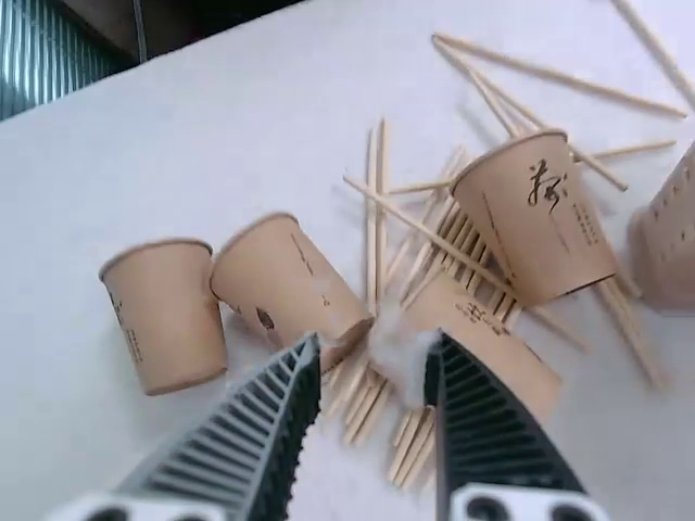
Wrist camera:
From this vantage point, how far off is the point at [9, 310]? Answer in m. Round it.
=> 0.39
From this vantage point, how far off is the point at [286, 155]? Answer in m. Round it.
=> 0.39
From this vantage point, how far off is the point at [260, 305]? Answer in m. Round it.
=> 0.28
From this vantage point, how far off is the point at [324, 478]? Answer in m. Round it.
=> 0.29
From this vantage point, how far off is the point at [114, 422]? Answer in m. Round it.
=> 0.34
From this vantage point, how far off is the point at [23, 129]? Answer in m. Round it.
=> 0.46
